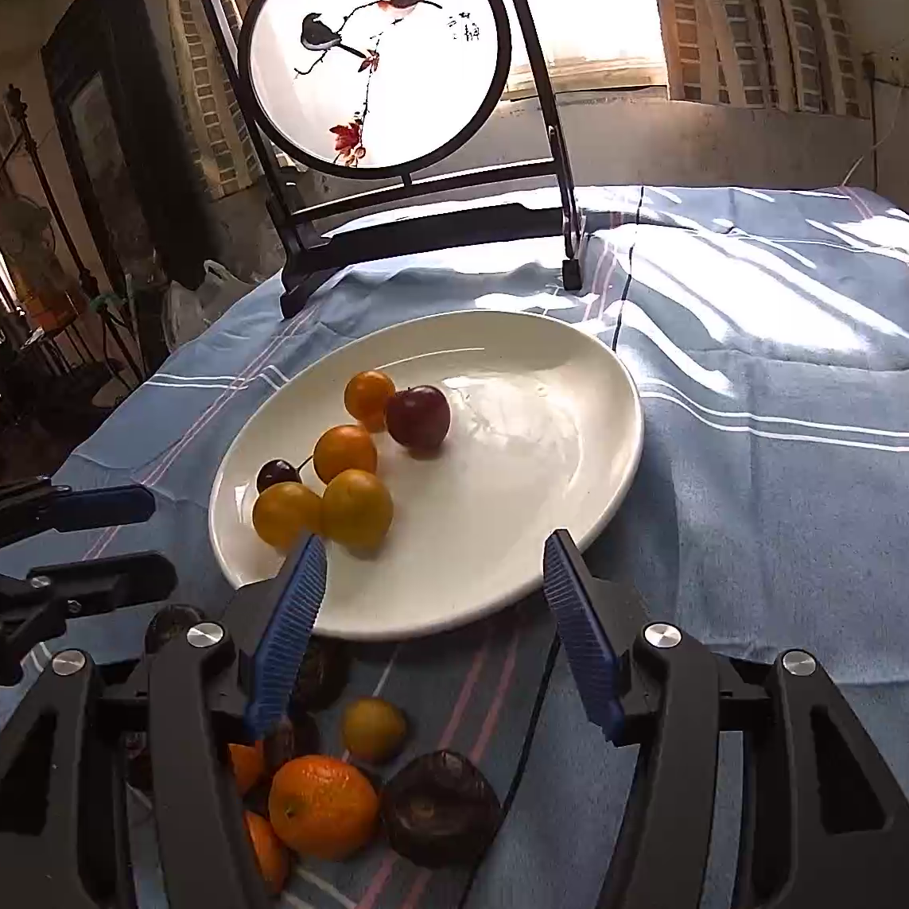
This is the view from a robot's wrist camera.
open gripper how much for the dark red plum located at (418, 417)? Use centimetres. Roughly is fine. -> ~4 centimetres
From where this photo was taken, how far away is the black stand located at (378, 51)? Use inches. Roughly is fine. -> ~16 inches
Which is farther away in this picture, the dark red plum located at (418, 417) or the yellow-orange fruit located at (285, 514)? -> the dark red plum
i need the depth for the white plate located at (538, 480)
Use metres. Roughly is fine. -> ~0.25 metres
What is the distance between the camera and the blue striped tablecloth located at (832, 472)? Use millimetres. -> ~199 millimetres
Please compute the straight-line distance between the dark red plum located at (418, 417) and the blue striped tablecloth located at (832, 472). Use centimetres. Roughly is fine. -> ~24 centimetres
